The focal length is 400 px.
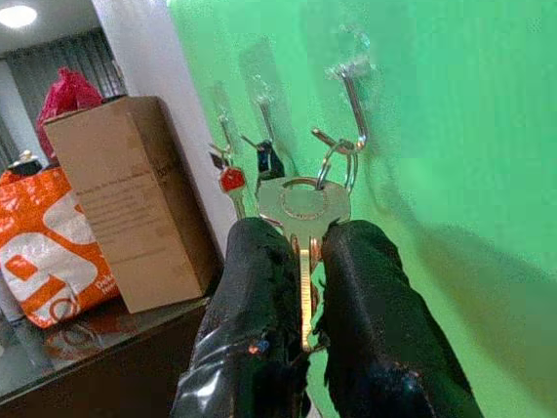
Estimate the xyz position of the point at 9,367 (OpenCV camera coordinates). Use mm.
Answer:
(-524, 309, 765)

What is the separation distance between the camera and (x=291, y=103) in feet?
0.558

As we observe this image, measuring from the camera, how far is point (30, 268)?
2.641ft

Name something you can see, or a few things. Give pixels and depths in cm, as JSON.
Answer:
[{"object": "hook", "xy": [354, 103], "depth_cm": 12.1}, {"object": "silver key", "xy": [302, 227], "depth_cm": 10.3}]

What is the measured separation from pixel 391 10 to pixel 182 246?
0.663m

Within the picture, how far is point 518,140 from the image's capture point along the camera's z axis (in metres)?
0.077

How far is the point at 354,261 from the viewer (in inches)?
3.09

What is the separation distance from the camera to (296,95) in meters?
0.161

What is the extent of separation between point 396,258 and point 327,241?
16 millimetres

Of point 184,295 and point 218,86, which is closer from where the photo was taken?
point 218,86

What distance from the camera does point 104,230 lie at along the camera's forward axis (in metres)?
0.735

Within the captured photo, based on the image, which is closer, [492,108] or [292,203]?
[492,108]

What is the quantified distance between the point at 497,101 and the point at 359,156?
0.055 m

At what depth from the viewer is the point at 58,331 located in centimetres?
82.5

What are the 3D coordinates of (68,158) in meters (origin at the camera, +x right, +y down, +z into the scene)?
(-0.383, -0.092, 0.710)

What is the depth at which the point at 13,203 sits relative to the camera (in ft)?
2.568
